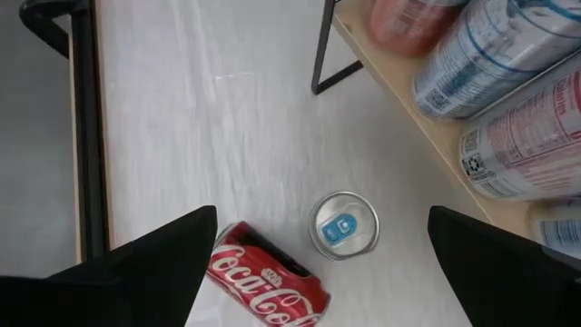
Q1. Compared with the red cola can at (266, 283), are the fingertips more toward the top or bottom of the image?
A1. The fingertips are closer to the top edge than the red cola can at (266, 283).

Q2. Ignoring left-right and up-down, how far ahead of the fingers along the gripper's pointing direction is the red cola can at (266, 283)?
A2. Still 0.116 m.

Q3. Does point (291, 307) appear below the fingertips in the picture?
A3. Yes.

